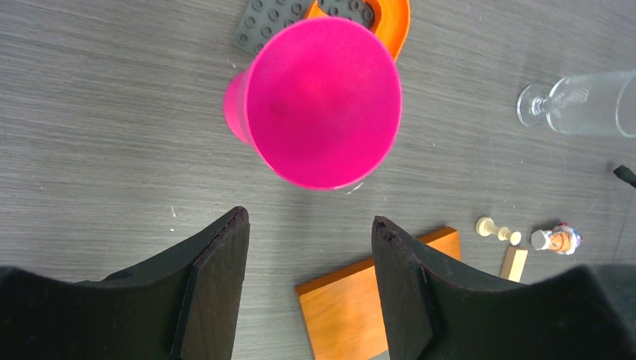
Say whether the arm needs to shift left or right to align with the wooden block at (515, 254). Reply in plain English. Right.
